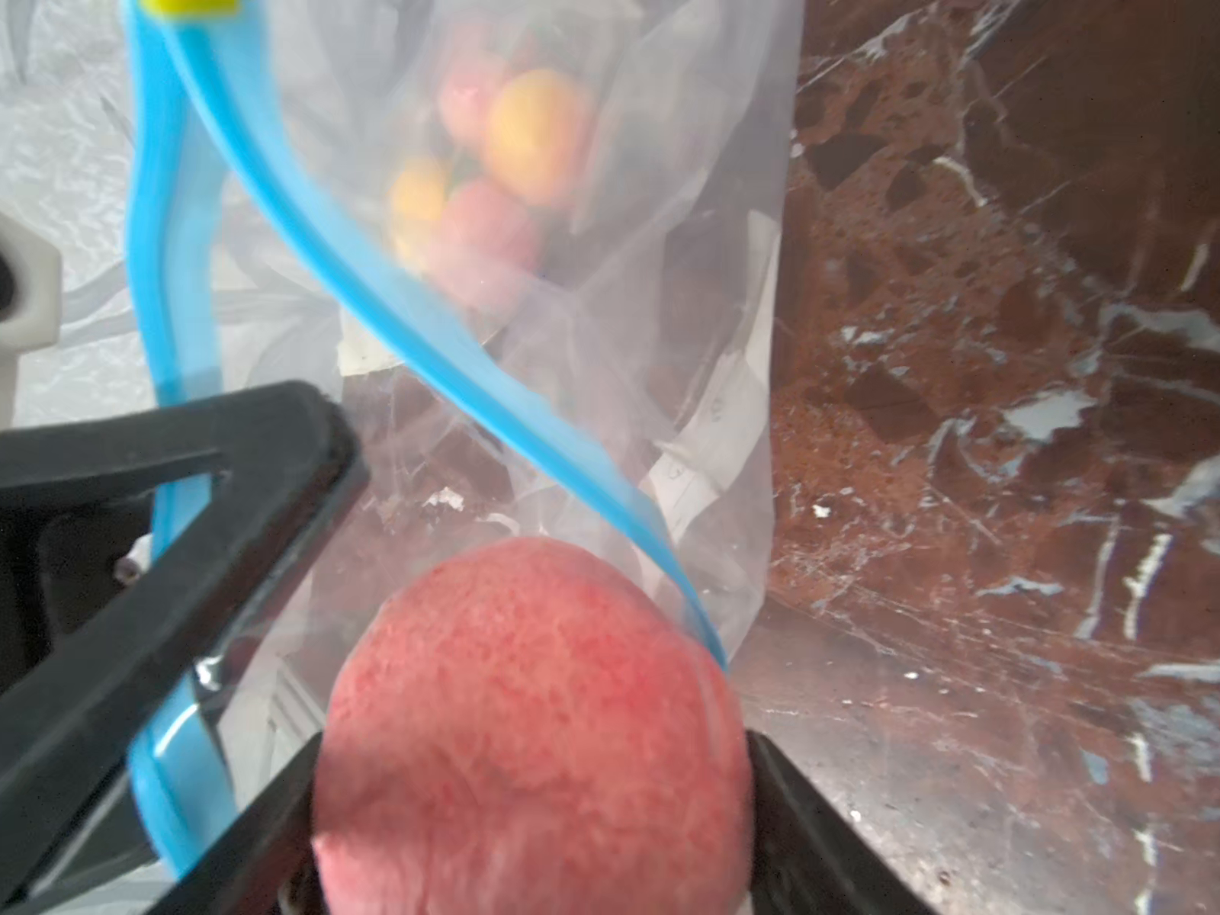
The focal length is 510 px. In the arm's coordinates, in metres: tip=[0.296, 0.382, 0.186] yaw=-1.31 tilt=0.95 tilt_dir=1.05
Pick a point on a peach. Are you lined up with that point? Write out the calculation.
Peach: at (532, 730)
Going straight down, the gripper lands at: (537, 754)
Offset right in the picture ≈ 0.016 m
Offset up in the picture ≈ 0.011 m
Picture right, in the arm's axes = (cos(yaw), sin(yaw)) = (cos(-1.31), sin(-1.31)) = (0.258, -0.966)
Picture up, in the arm's axes = (-sin(yaw), cos(yaw)) = (0.966, 0.258)
Move = offset right * picture right + offset up * picture up = 0.016 * (0.258, -0.966) + 0.011 * (0.966, 0.258) = (0.015, -0.013) m
New position = tip + move = (0.296, 0.382) + (0.015, -0.013) = (0.311, 0.369) m
Length of the move = sqrt(0.015^2 + (-0.013)^2) = 0.01985 m
Lined up (within 0.02 m)? 0.01985 < 0.02, so yes
